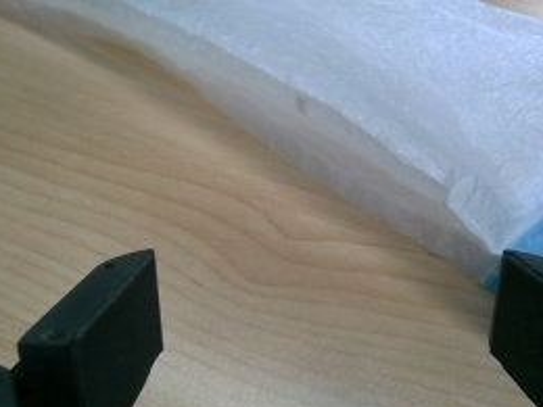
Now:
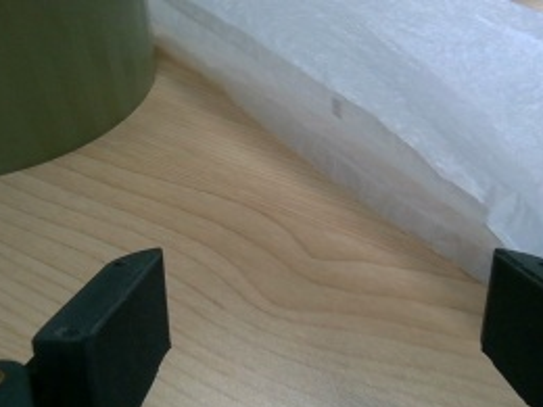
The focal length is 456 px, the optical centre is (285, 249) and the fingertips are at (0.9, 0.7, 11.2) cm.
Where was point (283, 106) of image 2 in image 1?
[251, 104]
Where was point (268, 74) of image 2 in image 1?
[234, 77]
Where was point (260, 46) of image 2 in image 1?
[224, 53]
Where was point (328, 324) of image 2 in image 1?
[302, 298]
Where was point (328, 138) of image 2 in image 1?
[296, 132]
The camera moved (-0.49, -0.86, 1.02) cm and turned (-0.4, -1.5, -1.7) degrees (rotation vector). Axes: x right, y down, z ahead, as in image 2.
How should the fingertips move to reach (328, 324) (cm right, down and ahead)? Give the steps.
Same point in image 1: (302, 298)
Lens distortion: small
Corrected for the turn = (302, 298) rotated by (0.4, 1.5, 1.7) degrees = (313, 296)
Shift in y = 296 − 324 = -28 px
Pixels from centre = 296 − 249 = 47 px
Depth = (focal length × move down − pixels from centre × move ahead) ÷ shift = (456 × (-0.86) − 47 × 1.02) ÷ (-28) = (-392.16 − 47.94) ÷ (-28) = -440.1 ÷ (-28) = 15.7 cm
Right of the camera = (x − centre x) × depth ÷ focal length = (328 − 285) × 15.7 ÷ 456 = 1.5 cm
Down from the camera = (y − centre y) × depth ÷ focal length = (324 − 249) × 15.7 ÷ 456 = 2.6 cm
From the fingertips = (right, down, depth) − fingertips = (1.5, 2.6, 15.7) − (0.9, 0.7, 11.2) = (0.6, 1.9, 4.5) cm
If I closed now, would that point be between the fingertips? no
